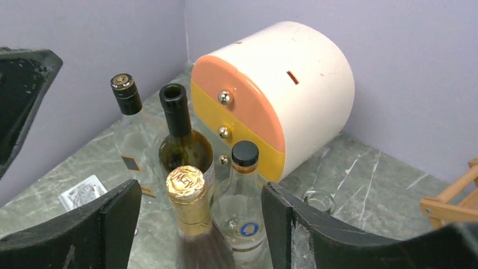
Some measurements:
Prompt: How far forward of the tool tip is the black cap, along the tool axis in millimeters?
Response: 105 millimeters

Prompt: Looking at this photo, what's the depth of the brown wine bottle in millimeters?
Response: 259 millimeters

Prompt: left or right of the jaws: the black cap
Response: Right

